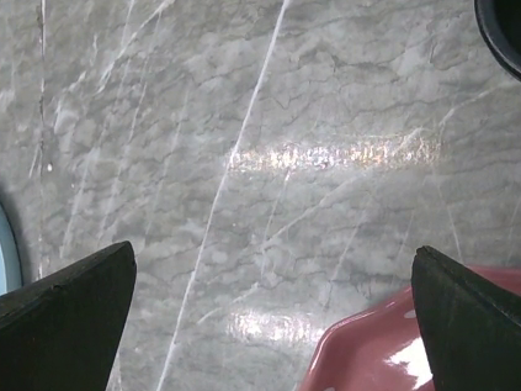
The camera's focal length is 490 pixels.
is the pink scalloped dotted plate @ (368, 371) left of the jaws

No.

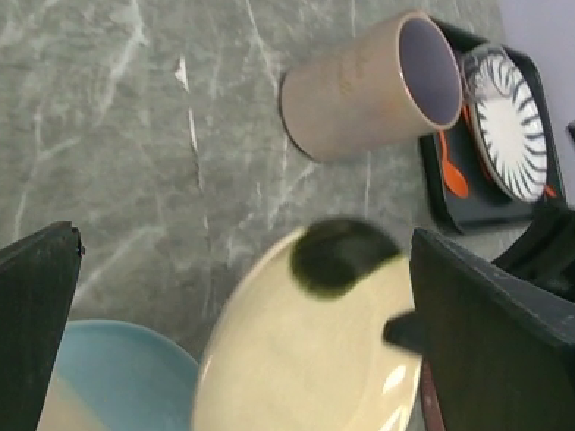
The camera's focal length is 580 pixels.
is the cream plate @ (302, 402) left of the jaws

No.

